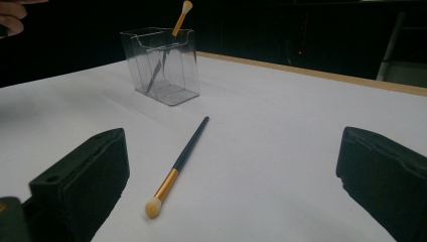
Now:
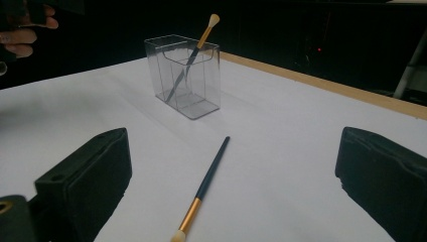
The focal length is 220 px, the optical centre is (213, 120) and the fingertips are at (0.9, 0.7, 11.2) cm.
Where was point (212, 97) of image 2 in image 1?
[192, 86]
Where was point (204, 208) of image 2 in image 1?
[182, 179]
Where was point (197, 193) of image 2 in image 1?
[175, 164]
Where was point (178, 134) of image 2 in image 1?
[157, 120]
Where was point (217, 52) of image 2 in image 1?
[192, 38]
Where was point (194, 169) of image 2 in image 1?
[173, 147]
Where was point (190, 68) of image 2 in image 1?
[167, 58]
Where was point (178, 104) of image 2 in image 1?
[158, 94]
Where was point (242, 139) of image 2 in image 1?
[222, 120]
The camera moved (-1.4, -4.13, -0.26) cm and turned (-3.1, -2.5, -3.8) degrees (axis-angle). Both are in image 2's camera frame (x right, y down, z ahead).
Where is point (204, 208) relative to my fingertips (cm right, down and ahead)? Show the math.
In image 1: (182, 179)
Lens distortion: small
With the camera's turn undone = (182, 179) rotated by (3.1, 2.5, 3.8) degrees = (189, 164)
Parallax in y = 164 - 208 = -44 px
Pixels from centre = 164 - 120 = 44 px
Depth = (focal length × move down - pixels from centre × move ahead) / parallax = (220 × (-4.13) - 44 × (-0.26)) / (-44) = (-908.6 - (-11.44)) / (-44) = -897.16 / (-44) = 20.4 cm
Right of the camera = (x - centre x) × depth / focal length = (204 - 213) × 20.4 / 220 = -0.8 cm
Down from the camera = (y - centre y) × depth / focal length = (208 - 120) × 20.4 / 220 = 8.2 cm
Offset = (right, down, depth) - fingertips = (-0.8, 8.2, 20.4) - (0.9, 0.7, 11.2) = (-1.7, 7.5, 9.2) cm
Is that point where the fingertips would close? no
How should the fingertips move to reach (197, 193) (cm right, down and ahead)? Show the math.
In image 1: (175, 164)
Lens distortion: small
With the camera's turn undone = (175, 164) rotated by (3.1, 2.5, 3.8) degrees = (183, 149)
Parallax in y = 149 - 193 = -44 px
Pixels from centre = 149 - 120 = 29 px
Depth = (focal length × move down - pixels from centre × move ahead) / parallax = (220 × (-4.13) - 29 × (-0.26)) / (-44) = (-908.6 - (-7.54)) / (-44) = -901.06 / (-44) = 20.5 cm
Right of the camera = (x - centre x) × depth / focal length = (197 - 213) × 20.5 / 220 = -1.5 cm
Down from the camera = (y - centre y) × depth / focal length = (193 - 120) × 20.5 / 220 = 6.8 cm
Offset = (right, down, depth) - fingertips = (-1.5, 6.8, 20.5) - (0.9, 0.7, 11.2) = (-2.4, 6.1, 9.3) cm
Is that point where the fingertips would close? no
